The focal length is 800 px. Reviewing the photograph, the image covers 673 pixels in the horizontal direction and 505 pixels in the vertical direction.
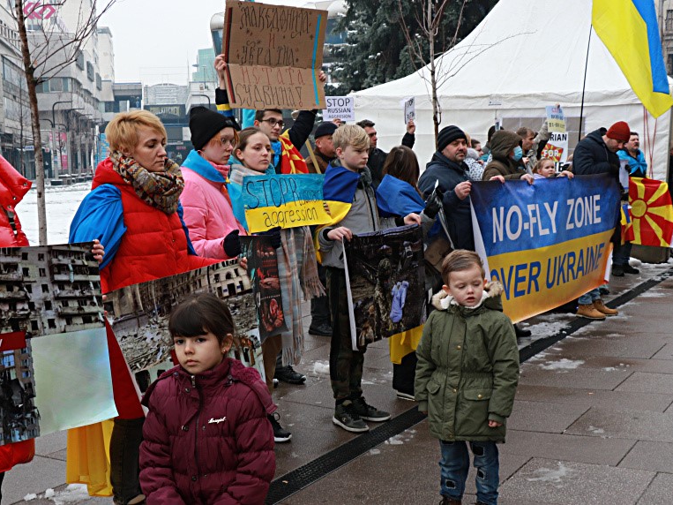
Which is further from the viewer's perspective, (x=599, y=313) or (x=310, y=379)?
(x=599, y=313)

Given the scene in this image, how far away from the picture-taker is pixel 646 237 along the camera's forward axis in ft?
36.8

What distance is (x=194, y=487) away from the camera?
8.71 ft

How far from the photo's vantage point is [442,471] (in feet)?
12.2

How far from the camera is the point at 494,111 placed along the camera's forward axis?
55.8 ft

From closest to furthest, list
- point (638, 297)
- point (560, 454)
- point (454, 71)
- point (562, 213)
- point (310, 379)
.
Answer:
point (560, 454) < point (310, 379) < point (562, 213) < point (638, 297) < point (454, 71)

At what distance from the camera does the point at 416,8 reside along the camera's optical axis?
927 inches

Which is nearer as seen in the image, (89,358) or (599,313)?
(89,358)

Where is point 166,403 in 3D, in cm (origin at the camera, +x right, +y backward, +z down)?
(-58, -273, 52)

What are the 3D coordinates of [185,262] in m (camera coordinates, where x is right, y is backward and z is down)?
(-0.71, -3.77, 0.05)

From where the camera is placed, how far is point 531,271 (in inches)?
280

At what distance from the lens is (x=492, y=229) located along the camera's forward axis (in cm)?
643

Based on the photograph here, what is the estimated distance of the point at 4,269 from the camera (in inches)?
113

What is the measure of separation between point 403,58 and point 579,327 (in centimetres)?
1767

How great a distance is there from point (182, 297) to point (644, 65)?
22.3 feet

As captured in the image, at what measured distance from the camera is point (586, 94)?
1612 cm

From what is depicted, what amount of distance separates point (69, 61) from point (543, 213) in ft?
19.3

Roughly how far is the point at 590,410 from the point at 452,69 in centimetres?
1442

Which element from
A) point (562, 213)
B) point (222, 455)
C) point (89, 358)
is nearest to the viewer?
point (222, 455)

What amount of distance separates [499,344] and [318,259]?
215 cm

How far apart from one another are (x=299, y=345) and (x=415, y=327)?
0.95m

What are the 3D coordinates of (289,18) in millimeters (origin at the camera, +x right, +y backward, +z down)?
(-314, -5375, -1563)

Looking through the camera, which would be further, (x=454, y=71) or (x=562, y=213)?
(x=454, y=71)
